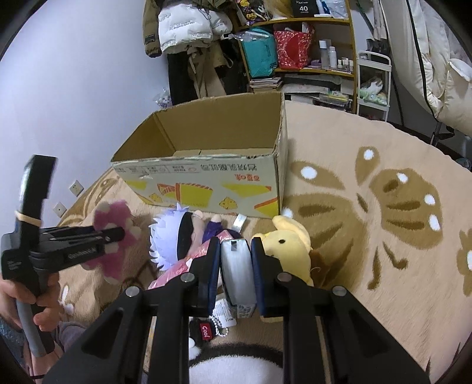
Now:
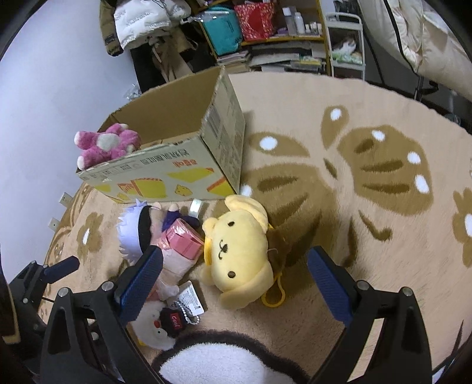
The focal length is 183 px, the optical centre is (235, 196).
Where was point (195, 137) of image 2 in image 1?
[270, 155]
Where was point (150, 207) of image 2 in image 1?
[191, 214]
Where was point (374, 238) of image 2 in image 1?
[393, 266]
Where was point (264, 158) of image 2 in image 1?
[305, 185]
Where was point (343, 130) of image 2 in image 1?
[374, 170]
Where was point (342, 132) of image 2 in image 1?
[373, 172]
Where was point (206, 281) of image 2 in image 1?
hidden
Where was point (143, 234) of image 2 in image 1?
[183, 240]
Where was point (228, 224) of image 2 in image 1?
[278, 242]
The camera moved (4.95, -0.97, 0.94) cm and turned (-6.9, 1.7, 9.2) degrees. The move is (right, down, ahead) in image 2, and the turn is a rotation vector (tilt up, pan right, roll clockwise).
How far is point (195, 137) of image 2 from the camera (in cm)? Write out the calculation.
Same point in image 1: (270, 155)
Lens distortion: small
Corrected for the turn = (270, 155) rotated by (6.9, -1.7, -9.2) degrees = (257, 127)
Parallax in x = 257 - 195 = 62 px
Pixels from centre = 257 - 235 = 22 px
Depth = (focal length · move right - pixels from centre · move ahead) / parallax = (183 · 4.95 - 22 · 0.94) / 62 = (905.85 - 20.68) / 62 = 885.17 / 62 = 14.3 cm
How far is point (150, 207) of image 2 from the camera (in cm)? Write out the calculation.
Same point in image 1: (191, 214)
Lens distortion: too large to triangulate
Depth ≈ 21.2 cm
